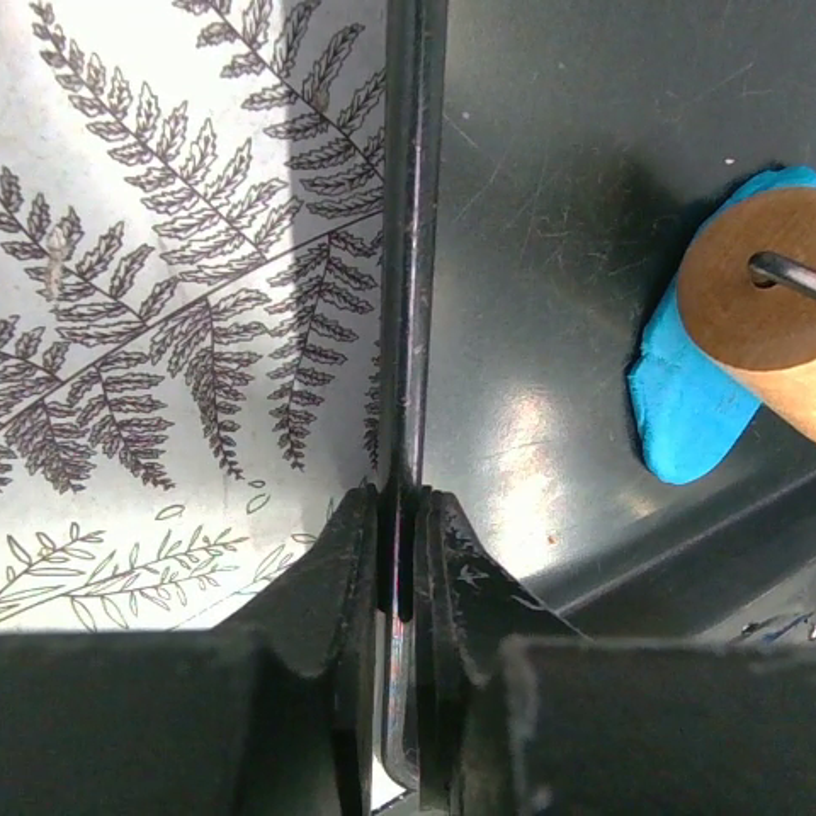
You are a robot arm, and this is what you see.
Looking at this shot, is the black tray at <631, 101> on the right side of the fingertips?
Yes
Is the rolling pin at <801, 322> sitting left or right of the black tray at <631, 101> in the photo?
Right
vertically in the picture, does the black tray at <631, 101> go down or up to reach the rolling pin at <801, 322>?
Down
